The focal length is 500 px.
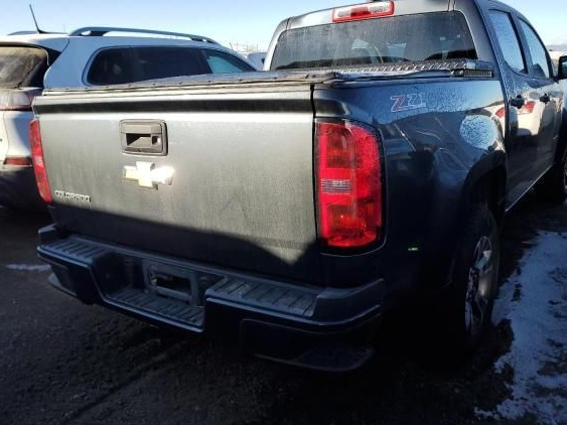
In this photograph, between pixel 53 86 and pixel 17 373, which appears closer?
pixel 17 373

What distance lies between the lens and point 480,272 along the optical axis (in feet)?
8.63

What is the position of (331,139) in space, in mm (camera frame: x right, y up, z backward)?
(165, 249, -1710)

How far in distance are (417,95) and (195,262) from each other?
3.87 feet

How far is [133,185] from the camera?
231 centimetres

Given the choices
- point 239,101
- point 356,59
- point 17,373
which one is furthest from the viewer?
point 356,59

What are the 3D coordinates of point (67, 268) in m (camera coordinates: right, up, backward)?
(-1.05, -0.27, -2.49)

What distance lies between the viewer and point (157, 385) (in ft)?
8.49

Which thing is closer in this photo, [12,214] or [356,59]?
[356,59]

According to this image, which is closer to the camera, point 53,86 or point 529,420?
point 529,420

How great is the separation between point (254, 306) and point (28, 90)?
3.37 meters

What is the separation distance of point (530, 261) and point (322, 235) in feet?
8.92

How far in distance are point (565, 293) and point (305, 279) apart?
7.44 feet

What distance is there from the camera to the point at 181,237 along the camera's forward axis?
2.23 m

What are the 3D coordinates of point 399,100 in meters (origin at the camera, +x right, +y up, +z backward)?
(0.44, 0.43, -1.89)

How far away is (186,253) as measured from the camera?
7.36ft

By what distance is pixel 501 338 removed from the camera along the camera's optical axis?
2.83 m

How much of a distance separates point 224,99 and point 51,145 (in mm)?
1226

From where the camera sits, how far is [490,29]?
10.3 feet

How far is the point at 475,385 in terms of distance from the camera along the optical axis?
2459mm

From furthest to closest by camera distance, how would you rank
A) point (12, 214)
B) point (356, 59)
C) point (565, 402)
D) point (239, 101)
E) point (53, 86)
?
point (12, 214)
point (53, 86)
point (356, 59)
point (565, 402)
point (239, 101)

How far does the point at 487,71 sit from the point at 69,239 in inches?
99.1

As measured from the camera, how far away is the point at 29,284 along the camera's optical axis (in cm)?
387
